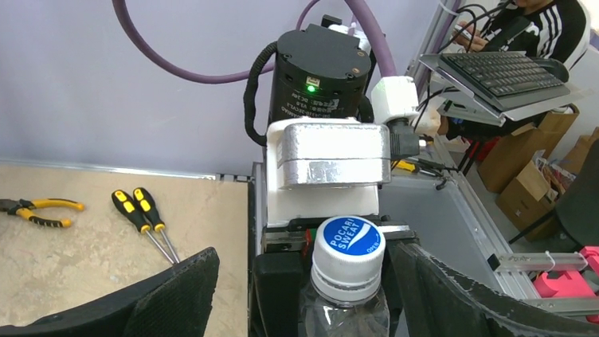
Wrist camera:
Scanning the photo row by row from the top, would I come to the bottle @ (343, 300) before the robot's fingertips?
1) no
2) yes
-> 1) no
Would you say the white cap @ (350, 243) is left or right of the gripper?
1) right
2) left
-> 1) right
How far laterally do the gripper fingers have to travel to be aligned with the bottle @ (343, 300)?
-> right: 14 mm
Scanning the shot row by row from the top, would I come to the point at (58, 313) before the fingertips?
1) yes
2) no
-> 2) no
